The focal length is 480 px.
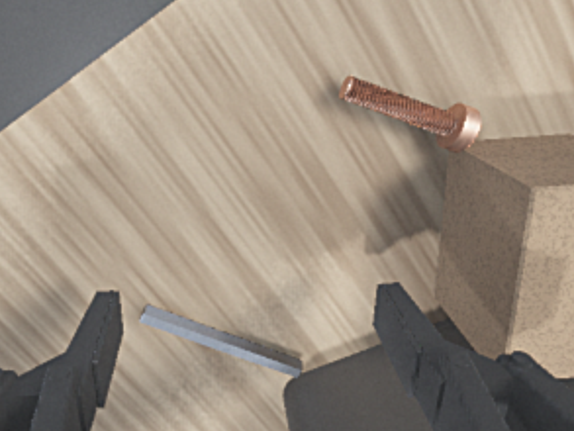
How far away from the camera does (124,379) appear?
0.19 meters

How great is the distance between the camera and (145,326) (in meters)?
0.18

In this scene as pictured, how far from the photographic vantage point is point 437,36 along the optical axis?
15.7 cm

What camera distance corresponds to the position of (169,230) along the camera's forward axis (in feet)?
0.56

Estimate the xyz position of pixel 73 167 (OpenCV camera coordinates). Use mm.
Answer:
(-73, -16, 156)

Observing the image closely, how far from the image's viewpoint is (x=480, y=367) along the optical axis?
0.12m

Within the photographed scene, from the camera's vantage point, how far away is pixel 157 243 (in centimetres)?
17.2

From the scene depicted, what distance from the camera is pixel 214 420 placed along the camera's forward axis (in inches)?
8.20

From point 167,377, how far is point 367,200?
0.11 meters

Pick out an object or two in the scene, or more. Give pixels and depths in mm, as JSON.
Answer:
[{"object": "bolt", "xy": [447, 126], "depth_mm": 158}, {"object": "box", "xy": [557, 249], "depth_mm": 139}]

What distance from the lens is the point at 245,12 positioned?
14.5 cm

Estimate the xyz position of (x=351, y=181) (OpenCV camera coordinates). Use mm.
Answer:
(22, -12, 173)
